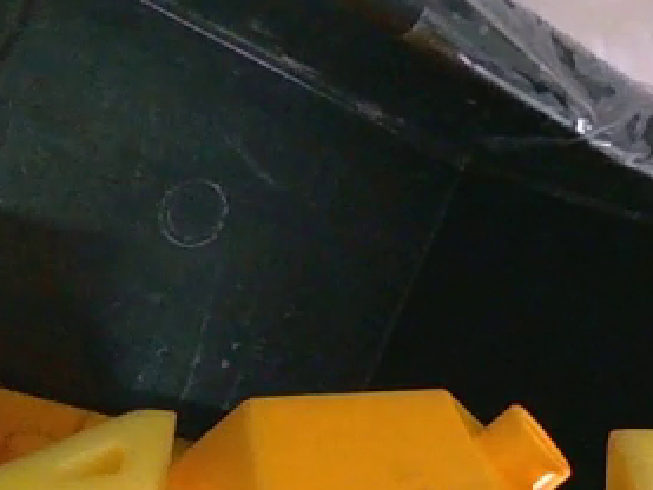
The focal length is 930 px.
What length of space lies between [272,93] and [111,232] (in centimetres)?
3.7

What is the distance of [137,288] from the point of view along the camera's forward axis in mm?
165

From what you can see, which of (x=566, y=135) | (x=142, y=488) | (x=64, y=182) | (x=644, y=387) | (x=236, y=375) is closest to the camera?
(x=142, y=488)

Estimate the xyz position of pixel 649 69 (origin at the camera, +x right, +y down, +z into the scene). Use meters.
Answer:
(0.075, -0.041, 0.208)

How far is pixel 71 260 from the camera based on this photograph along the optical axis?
0.523 feet

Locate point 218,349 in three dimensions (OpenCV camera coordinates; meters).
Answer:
(-0.019, 0.019, 0.174)

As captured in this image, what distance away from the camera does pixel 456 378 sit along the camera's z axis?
0.536 feet

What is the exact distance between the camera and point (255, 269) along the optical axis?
0.568 feet

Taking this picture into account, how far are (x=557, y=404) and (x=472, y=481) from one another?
0.188 feet

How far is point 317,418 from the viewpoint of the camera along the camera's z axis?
0.095 meters

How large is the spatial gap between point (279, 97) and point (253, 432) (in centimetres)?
8.7

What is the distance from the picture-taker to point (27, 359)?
160mm

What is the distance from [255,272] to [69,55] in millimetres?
51

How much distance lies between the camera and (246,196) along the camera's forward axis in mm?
169

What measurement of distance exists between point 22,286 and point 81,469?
7.9 cm

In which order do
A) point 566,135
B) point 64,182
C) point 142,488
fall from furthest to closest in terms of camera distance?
point 64,182 → point 566,135 → point 142,488

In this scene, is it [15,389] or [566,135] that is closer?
[566,135]

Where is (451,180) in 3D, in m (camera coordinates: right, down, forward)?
(0.025, -0.013, 0.184)

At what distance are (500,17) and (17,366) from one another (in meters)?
0.104

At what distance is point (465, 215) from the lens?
0.582 ft

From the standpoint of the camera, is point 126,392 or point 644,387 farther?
point 126,392

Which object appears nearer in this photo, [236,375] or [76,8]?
[76,8]

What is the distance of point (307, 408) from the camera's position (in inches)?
3.78
